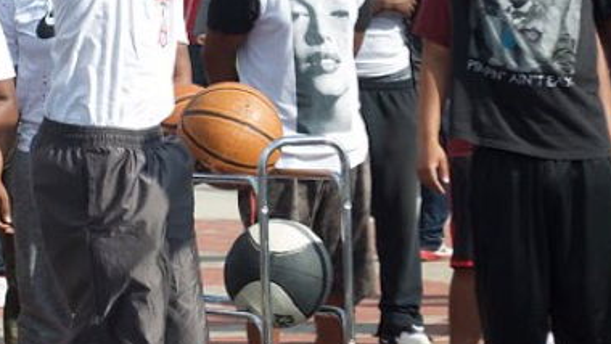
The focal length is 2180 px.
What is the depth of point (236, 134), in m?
6.902
